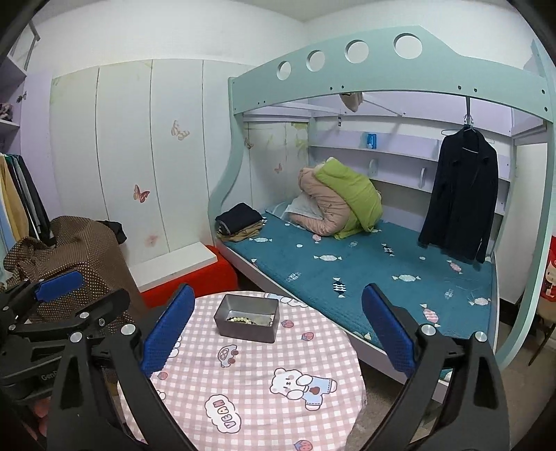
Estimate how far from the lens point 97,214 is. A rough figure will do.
About 105 cm from the camera.

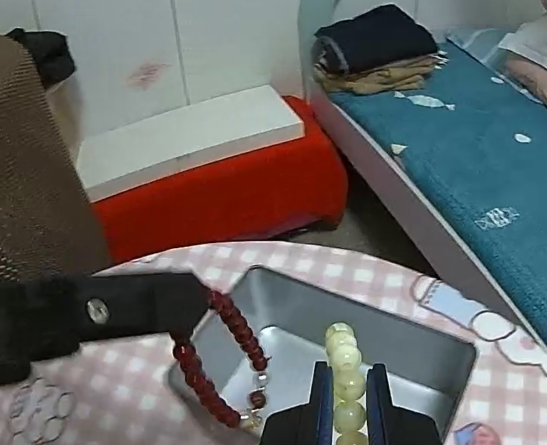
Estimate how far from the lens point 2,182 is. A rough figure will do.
About 66 cm from the camera.

